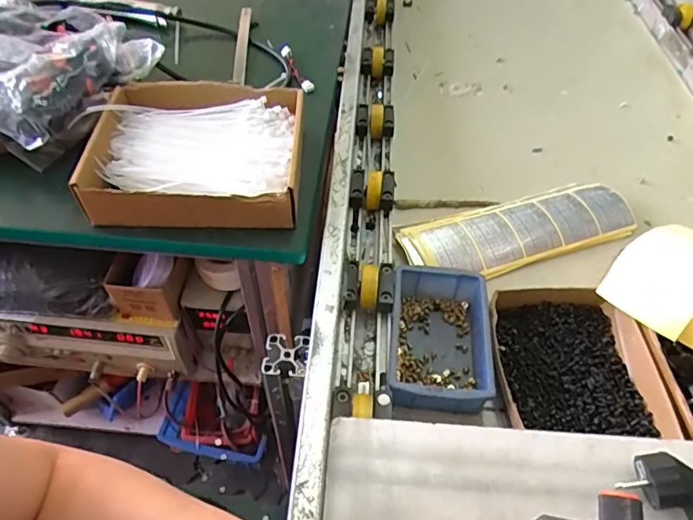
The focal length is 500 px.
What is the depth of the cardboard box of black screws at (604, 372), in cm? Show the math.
Edge pixels: (495, 292), (692, 437)
True span ≈ 24.1 cm
Apparent span = √((692 - 495)² + (437 - 292)²) = 245 px
Depth = focal length × true span / apparent span = 500 × 24.1 / 245 = 49.2 cm
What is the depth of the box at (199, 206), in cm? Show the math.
Edge pixels: (80, 156), (301, 158)
True span ≈ 23.7 cm
Apparent span = √((301 - 80)² + (158 - 156)²) = 221 px
Depth = focal length × true span / apparent span = 500 × 23.7 / 221 = 53.6 cm
